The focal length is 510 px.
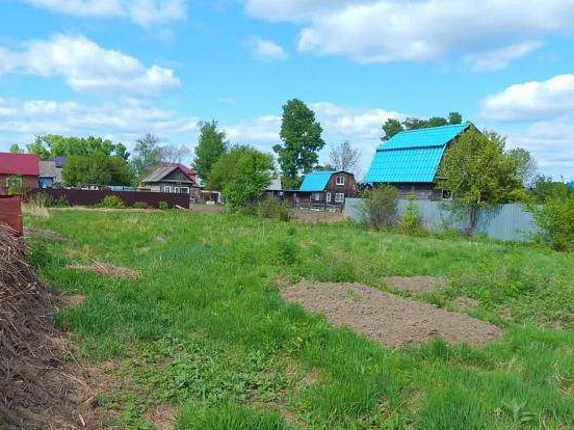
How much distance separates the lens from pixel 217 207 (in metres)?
50.6

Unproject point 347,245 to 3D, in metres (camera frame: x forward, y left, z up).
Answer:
(15.90, -1.84, -0.95)

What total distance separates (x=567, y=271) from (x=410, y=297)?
5.44m

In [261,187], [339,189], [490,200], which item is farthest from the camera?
[339,189]

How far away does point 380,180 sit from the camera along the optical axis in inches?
1310

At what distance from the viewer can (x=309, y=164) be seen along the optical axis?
6984 centimetres

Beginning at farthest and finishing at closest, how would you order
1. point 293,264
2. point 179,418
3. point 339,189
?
point 339,189 → point 293,264 → point 179,418

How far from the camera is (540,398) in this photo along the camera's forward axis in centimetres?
466

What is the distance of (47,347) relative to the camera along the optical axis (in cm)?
503

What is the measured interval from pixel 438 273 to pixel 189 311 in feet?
21.8

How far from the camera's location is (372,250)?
1497cm

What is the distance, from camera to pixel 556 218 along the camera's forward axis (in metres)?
20.4

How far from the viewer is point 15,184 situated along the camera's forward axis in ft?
112

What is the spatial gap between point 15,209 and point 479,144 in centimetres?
2220

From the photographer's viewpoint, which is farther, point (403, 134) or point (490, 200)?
point (403, 134)

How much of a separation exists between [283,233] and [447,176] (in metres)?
10.7

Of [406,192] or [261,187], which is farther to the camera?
[261,187]

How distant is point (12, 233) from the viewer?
7027mm

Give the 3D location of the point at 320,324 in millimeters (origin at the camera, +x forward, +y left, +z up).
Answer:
(6415, -414, -1373)

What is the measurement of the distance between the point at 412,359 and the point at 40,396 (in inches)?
145

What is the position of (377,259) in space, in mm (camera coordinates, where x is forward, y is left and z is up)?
(13001, -2247, -1109)

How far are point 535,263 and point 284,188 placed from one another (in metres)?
50.7

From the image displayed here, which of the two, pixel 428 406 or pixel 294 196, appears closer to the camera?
pixel 428 406
